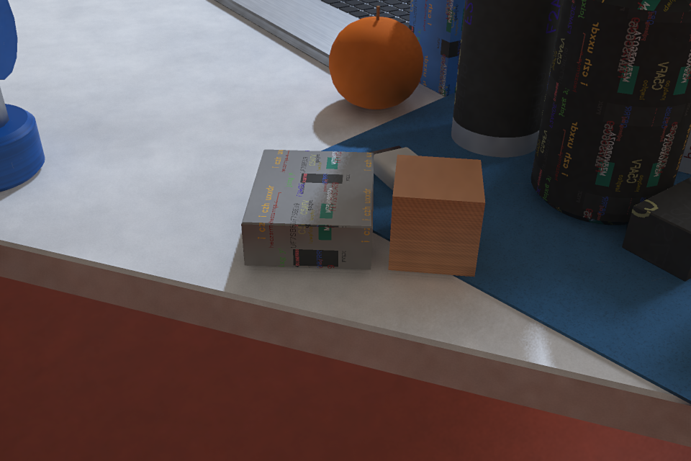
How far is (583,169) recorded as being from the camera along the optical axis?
15.55 inches

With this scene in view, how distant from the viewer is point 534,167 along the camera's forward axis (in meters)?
0.43

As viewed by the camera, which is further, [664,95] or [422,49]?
[422,49]

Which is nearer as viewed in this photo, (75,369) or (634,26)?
(634,26)

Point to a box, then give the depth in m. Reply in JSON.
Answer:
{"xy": [310, 210], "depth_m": 0.369}

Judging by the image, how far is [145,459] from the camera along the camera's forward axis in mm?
1031

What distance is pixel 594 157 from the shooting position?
388 millimetres

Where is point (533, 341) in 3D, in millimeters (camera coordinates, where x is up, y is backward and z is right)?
(-53, -330, 89)

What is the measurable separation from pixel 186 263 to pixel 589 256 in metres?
0.22

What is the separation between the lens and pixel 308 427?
42.76 inches

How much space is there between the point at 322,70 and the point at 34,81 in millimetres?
248

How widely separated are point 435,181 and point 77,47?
1.496 feet

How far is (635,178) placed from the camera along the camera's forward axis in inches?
15.31

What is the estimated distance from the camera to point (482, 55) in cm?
45.2

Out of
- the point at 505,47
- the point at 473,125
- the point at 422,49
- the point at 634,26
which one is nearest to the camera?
the point at 634,26

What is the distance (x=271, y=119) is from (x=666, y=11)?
0.29 metres

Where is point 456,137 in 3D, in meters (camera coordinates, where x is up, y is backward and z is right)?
(0.067, -0.499, 0.080)

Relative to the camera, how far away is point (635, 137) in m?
0.38
